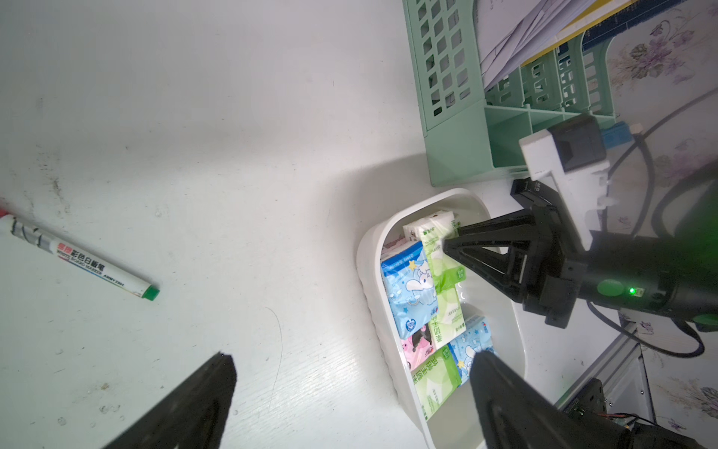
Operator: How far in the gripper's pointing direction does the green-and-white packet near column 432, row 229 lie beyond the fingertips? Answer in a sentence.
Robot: The axial distance from the jaws to the green-and-white packet near column 432, row 229 is 159 mm.
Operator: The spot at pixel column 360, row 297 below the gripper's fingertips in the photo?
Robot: No.
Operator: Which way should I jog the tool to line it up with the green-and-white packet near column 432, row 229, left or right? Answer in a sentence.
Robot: In this image, the green-and-white packet near column 432, row 229 sits on the gripper's right.
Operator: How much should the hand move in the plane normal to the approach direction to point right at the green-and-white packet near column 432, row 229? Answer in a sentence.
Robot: To center the green-and-white packet near column 432, row 229 on the tool axis, the gripper moves 78 mm right and 33 mm down.
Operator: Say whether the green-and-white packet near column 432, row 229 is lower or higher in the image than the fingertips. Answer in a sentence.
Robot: In the image, the green-and-white packet near column 432, row 229 appears higher than the fingertips.
